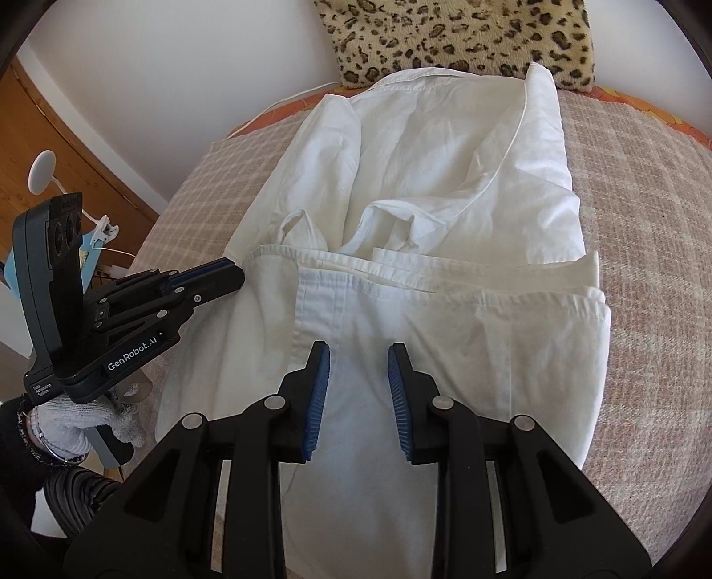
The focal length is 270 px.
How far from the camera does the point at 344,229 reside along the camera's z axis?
6.68 inches

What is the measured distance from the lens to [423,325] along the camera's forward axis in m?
0.114

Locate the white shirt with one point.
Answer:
(445,187)

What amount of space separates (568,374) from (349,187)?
170 mm

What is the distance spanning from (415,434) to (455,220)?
10.9 cm

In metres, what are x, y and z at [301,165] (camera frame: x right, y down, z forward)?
(-0.042, -0.090, 0.191)

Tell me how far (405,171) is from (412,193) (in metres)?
0.024

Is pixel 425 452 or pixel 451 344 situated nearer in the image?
pixel 425 452

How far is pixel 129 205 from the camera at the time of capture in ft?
3.736

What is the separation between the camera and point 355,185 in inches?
7.42

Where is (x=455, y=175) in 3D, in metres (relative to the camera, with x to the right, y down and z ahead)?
(0.063, -0.069, 0.157)

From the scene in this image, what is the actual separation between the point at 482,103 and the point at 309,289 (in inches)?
8.55

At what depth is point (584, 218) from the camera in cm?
11.2

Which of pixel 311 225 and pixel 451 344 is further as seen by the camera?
pixel 311 225

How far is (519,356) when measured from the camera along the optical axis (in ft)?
0.304

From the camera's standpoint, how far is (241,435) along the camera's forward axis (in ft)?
0.198

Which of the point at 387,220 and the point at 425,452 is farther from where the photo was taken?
the point at 387,220

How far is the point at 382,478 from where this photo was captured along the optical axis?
9.5 cm
